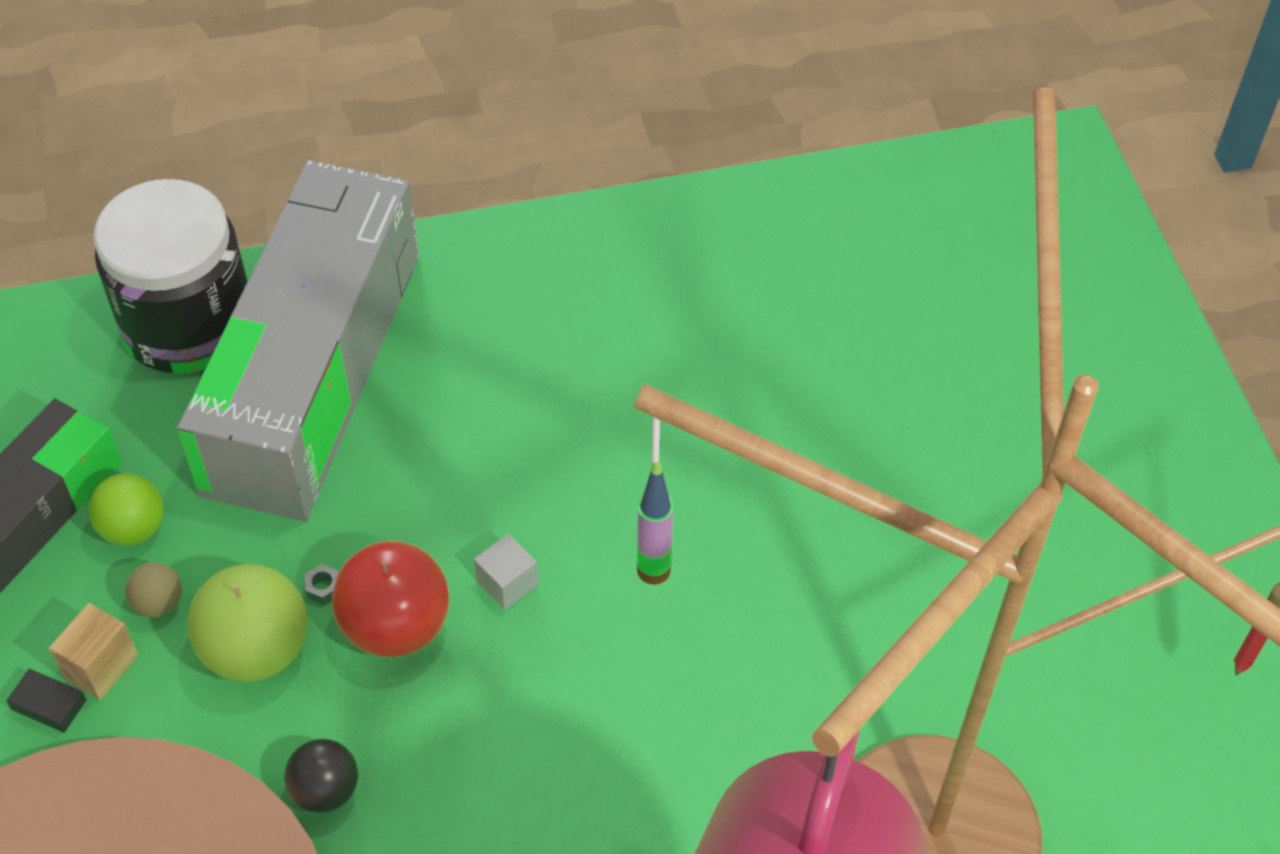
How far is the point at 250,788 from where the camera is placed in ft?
3.420

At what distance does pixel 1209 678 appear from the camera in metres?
1.101

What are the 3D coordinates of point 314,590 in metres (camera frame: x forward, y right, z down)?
(1.118, -0.190, 0.095)

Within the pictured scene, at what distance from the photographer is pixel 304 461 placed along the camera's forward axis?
1.126 meters

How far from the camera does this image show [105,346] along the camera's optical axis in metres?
1.232

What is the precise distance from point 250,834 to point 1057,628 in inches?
17.69

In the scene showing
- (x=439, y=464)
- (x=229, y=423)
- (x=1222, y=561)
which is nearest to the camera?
(x=1222, y=561)

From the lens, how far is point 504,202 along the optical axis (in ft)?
7.918

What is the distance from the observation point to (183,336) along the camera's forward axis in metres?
1.183

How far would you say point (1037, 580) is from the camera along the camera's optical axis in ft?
3.731

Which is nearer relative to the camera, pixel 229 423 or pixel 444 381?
pixel 229 423

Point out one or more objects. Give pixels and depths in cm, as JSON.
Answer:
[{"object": "block", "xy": [94, 651], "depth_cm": 106.2}, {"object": "mug", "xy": [783, 820], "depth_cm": 70.5}]

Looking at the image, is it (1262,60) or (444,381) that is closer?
(444,381)

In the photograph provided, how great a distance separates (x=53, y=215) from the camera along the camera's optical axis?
7.858 feet

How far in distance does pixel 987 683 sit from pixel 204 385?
0.499 meters

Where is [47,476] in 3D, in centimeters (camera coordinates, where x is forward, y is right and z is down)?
(112.8, -34.9, 2.9)

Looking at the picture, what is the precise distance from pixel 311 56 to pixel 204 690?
1.614 m

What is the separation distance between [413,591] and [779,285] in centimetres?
34.9
